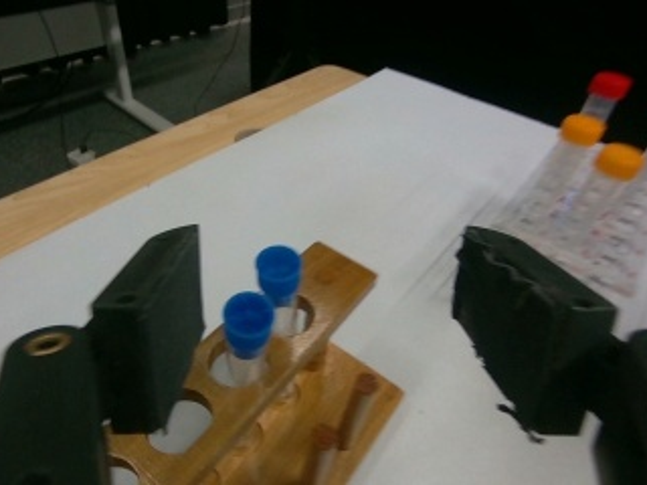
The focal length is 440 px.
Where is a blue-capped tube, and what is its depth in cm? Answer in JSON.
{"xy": [278, 259], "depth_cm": 15.5}
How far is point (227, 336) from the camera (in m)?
0.136
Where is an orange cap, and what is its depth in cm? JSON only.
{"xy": [621, 156], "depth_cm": 22.8}
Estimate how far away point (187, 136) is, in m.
0.486
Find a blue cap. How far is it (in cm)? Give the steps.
Location: (249, 310)
Endpoints: (248, 292), (248, 356)
Size in pixels = 356 - 292 = 64 px
Real size: about 2.0 cm
Distance from the camera = focal length * real size / size in pixels = 440 * 2.0 / 64 = 13.8 cm
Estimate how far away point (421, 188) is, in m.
0.406
